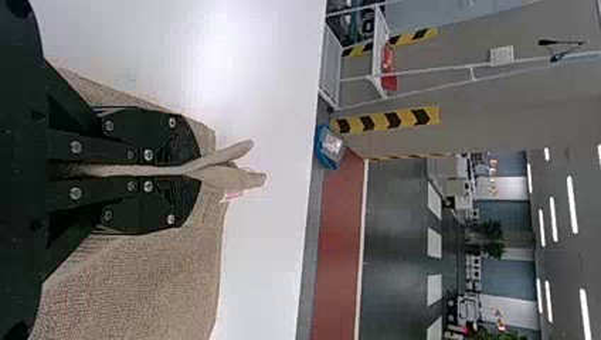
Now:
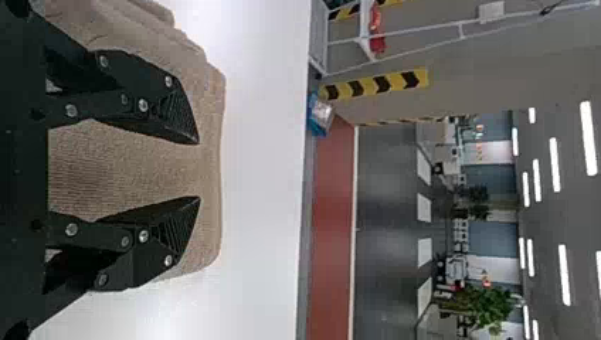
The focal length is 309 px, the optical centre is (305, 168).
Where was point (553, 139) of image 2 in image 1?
[569, 177]
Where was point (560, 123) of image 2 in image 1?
[577, 162]
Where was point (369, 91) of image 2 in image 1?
[380, 126]
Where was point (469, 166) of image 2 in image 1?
[482, 201]
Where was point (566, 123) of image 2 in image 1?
[583, 162]
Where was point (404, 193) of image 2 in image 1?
[414, 228]
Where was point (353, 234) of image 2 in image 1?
[360, 271]
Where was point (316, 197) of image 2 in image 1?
[324, 229]
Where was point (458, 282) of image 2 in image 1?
[470, 324]
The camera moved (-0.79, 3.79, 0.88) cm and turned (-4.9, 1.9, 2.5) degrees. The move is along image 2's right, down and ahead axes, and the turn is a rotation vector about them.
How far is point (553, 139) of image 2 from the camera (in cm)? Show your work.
Match in image 1: (569, 177)
Lens distortion: small
Without the rotation = (569, 177) rotated by (4.9, -1.9, -2.5) degrees = (552, 140)
Disparity in x = 552 − 553 = -1 px, too small to triangulate
Estimated depth ≈ 683.2 cm
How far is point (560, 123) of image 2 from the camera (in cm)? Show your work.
Match in image 1: (577, 162)
Lens distortion: small
Without the rotation = (577, 162) rotated by (4.9, -1.9, -2.5) degrees = (560, 125)
Disparity in y = 125 − 123 = 2 px, too small to triangulate
Estimated depth ≈ 638.1 cm
